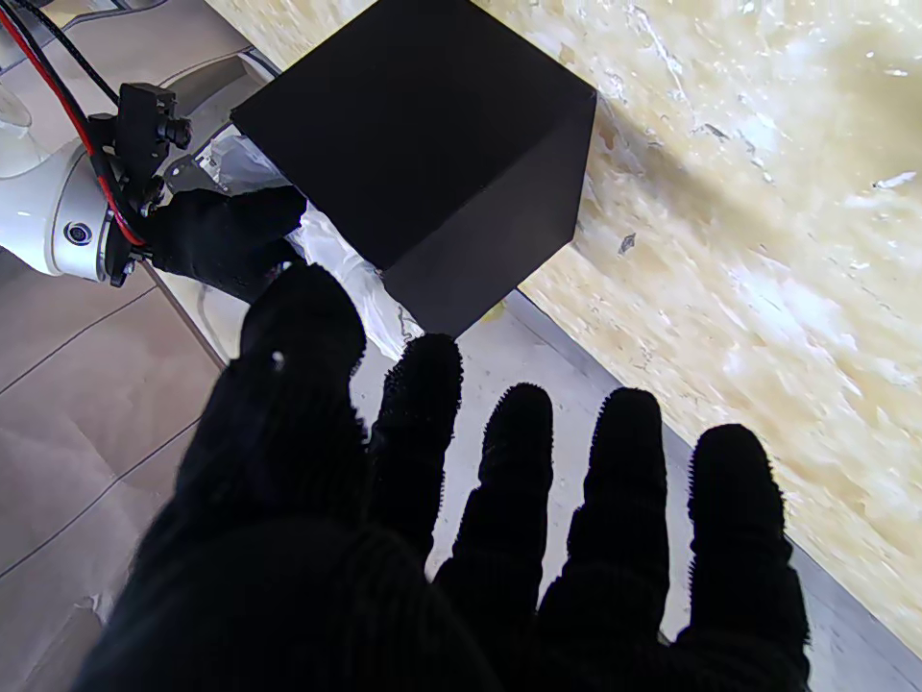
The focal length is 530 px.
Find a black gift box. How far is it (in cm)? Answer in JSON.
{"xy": [421, 126], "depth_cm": 27.6}
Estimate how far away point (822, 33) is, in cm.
16.6
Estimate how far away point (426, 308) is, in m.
0.314
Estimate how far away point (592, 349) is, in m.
0.542
